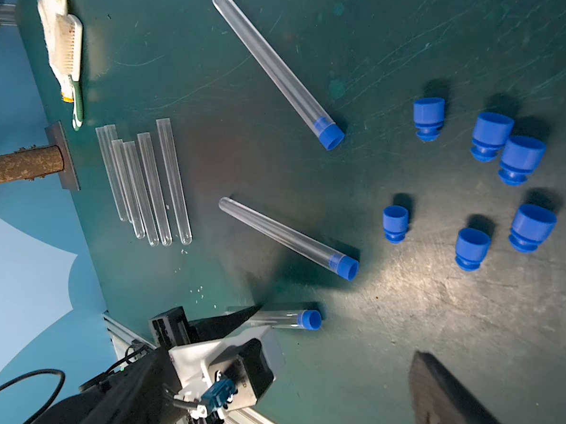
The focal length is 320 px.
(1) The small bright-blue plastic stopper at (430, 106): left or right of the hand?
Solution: Right
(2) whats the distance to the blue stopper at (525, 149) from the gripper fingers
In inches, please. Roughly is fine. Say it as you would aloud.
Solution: Six inches
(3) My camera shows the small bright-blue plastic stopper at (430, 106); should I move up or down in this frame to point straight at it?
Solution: Up
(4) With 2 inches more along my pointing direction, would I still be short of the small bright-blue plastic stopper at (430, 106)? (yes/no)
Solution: Yes
